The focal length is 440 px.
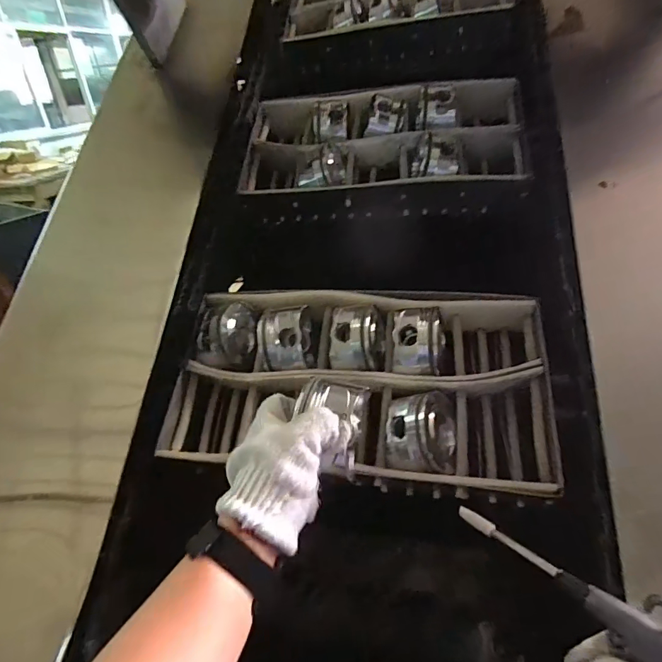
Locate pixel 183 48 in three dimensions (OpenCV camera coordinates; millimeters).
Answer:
(-232, -443, 683)

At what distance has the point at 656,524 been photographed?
1.439ft

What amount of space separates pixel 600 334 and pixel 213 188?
0.550 metres

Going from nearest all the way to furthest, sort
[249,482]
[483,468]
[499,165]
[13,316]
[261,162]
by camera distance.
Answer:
[249,482] → [483,468] → [13,316] → [499,165] → [261,162]

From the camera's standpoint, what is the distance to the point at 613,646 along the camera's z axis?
10.55 inches

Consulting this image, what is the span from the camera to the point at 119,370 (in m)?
0.649

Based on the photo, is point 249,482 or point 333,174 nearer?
point 249,482

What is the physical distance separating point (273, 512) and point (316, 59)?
881mm

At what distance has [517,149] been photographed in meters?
0.621

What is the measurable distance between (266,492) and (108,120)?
56.8 centimetres

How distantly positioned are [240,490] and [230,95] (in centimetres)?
60.5

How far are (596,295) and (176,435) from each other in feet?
1.667

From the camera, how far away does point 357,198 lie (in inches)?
26.25

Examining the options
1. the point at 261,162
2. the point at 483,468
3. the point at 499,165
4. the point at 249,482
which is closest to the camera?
the point at 249,482

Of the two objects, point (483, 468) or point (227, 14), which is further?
point (227, 14)

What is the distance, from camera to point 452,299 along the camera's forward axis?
0.533 m

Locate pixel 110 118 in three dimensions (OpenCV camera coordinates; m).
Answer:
(-0.308, -0.298, 0.609)

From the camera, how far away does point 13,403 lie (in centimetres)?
53.5

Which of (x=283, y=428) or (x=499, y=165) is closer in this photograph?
(x=283, y=428)

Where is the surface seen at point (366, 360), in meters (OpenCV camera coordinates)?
(0.040, 0.034, 0.491)

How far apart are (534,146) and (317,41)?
0.511 metres

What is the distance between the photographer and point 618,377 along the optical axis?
47.2cm

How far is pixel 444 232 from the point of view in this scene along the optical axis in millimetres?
657
